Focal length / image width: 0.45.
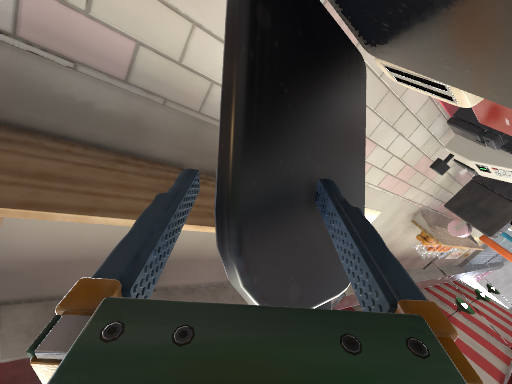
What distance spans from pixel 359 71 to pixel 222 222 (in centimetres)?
21.5

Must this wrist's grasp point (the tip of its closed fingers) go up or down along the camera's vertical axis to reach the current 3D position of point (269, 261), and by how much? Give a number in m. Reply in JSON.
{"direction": "down", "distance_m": 0.045}

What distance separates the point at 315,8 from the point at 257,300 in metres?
0.208

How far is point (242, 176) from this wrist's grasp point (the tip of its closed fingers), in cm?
4.4

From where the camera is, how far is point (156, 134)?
0.715 m

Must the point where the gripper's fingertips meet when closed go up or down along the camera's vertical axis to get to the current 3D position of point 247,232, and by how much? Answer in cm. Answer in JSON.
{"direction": "down", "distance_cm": 2.6}

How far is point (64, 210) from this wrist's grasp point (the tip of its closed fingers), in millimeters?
462

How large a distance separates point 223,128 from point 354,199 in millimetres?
151

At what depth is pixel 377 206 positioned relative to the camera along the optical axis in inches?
65.82

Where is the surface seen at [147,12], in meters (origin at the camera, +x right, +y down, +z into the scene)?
(-0.240, -0.398, 0.535)

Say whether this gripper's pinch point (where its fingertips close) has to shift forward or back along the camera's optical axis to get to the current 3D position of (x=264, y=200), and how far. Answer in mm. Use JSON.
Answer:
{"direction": "back", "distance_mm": 32}

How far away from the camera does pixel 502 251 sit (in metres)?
3.182

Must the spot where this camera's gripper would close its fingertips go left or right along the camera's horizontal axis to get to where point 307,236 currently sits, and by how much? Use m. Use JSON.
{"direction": "right", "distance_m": 0.034}

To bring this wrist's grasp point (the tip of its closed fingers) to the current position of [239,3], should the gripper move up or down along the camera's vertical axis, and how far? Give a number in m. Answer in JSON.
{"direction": "up", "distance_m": 0.098}

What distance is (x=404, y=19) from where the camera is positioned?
0.151 metres

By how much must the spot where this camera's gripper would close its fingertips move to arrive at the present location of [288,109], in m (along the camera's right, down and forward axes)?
(0.019, -0.048, -0.014)

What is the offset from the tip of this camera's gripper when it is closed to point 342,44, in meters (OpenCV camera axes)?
(0.075, -0.126, 0.046)

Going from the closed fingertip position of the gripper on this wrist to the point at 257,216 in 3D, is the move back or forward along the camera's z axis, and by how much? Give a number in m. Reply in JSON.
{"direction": "back", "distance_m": 0.036}

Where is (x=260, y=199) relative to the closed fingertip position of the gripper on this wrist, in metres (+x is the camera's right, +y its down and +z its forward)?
(0.001, 0.009, -0.034)

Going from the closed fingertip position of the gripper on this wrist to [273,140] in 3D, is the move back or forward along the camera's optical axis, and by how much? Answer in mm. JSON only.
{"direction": "back", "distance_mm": 25}
